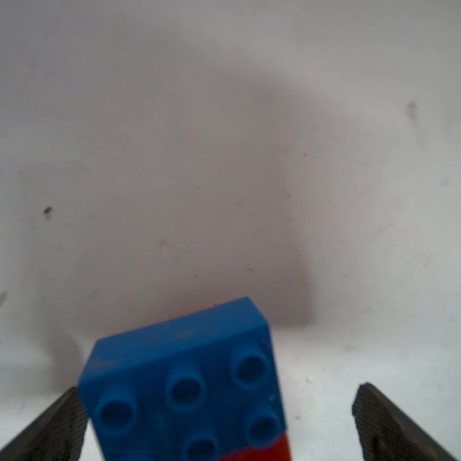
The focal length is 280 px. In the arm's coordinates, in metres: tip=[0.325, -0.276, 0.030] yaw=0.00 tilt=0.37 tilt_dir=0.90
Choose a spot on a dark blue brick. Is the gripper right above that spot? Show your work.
Dark blue brick: pixel (188, 408)
Spot straight below the gripper: (218, 396)
Error right in the picture ≈ -0.013 m
Error up in the picture ≈ 0.015 m (measured in the arm's xy plane; from this camera angle, the point appears below the landing spot)
Picture right, in the arm's axes = (cos(yaw), sin(yaw)) = (cos(0.00), sin(0.00)) = (1.000, 0.000)
Picture up, in the arm's axes = (-sin(yaw), cos(yaw)) = (0.000, 1.000)
Move = error right × picture right + error up × picture up = -0.013 × (1.000, 0.000) + 0.015 × (0.000, 1.000) = (-0.013, 0.015) m
Target = tip + move = (0.325, -0.276) + (-0.013, 0.015) = (0.312, -0.261) m
Distance to move = √((-0.013)² + 0.015²) = 0.01985 m
Lined up (within 0.02 m)? 0.01985 < 0.02, so yes
